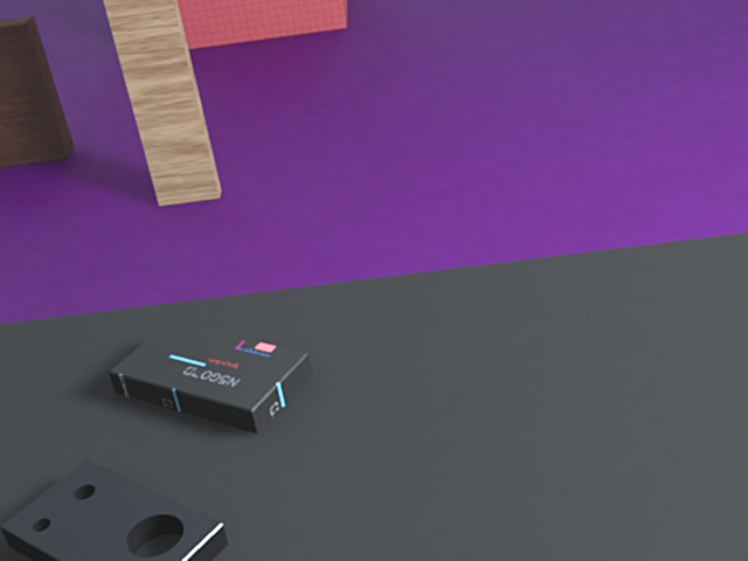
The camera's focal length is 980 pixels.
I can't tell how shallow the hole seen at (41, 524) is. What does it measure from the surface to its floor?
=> 0.005m
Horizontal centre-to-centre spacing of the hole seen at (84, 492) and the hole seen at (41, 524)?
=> 0.024m
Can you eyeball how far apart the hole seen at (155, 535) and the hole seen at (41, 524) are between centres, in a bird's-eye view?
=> 0.056m
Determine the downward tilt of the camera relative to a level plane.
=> 31°
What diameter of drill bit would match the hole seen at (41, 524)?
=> 0.008m
